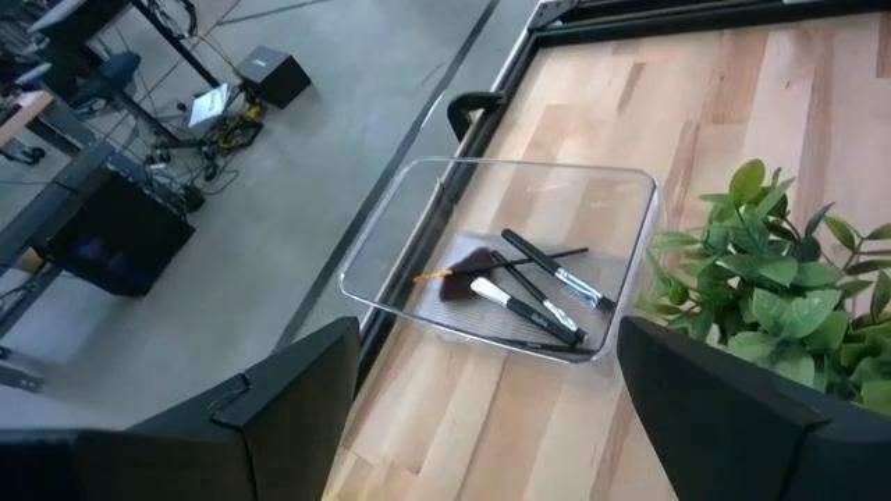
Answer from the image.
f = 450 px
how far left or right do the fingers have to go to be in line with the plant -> Right: 13.2 centimetres
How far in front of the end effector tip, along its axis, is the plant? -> 9.4 centimetres
